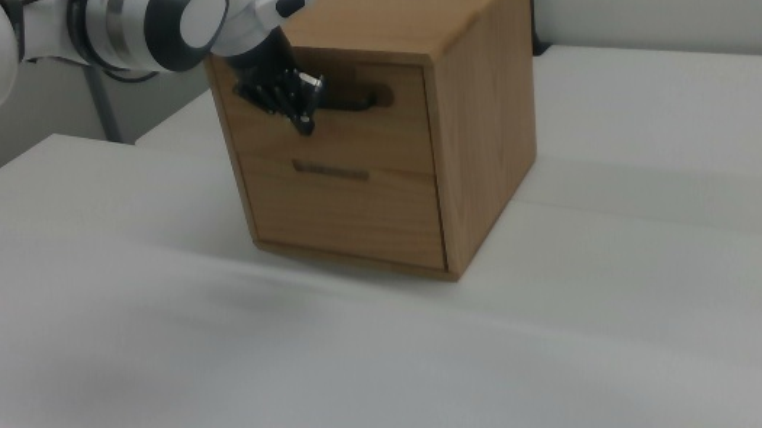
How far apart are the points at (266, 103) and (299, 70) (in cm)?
8.2
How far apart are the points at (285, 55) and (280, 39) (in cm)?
1.9
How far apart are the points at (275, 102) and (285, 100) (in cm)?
1.7
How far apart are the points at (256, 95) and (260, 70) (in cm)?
9.8
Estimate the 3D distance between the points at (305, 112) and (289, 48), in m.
0.09
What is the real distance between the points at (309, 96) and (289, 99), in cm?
3.0
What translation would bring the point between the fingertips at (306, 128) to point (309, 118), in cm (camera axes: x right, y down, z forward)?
0.6, -1.0, -2.3
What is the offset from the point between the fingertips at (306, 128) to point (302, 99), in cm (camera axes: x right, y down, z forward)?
-0.1, -3.0, -4.5
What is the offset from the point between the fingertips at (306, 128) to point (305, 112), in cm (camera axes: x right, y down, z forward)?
0.4, -1.3, -5.8
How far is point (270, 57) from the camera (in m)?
0.98
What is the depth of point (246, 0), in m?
0.92
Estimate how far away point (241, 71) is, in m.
0.99
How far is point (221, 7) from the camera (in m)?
0.86
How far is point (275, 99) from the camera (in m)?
1.06
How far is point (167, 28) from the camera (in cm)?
81.8
